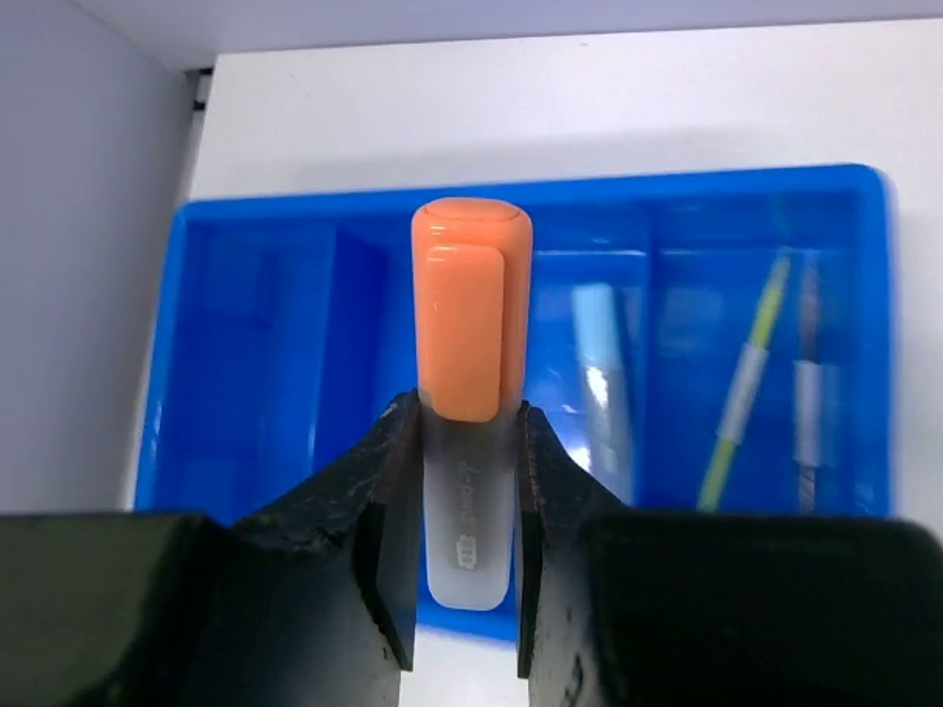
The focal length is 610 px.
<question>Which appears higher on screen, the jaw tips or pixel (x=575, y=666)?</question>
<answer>The jaw tips.</answer>
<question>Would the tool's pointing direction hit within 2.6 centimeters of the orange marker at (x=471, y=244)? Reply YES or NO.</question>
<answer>NO.</answer>
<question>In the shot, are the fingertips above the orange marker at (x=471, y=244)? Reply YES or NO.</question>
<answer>NO.</answer>
